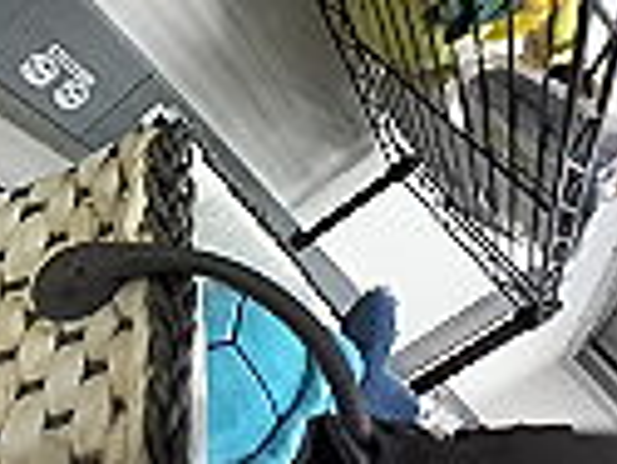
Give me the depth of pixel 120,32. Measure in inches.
18.0 in from the camera.

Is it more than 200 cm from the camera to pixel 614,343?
yes

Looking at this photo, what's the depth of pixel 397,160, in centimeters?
It's about 85.4 cm away.

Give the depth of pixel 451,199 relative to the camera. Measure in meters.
Looks like 0.691 m.

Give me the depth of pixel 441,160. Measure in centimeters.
The depth is 59.5 cm.

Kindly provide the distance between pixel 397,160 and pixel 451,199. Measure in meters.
My estimate is 0.190 m.

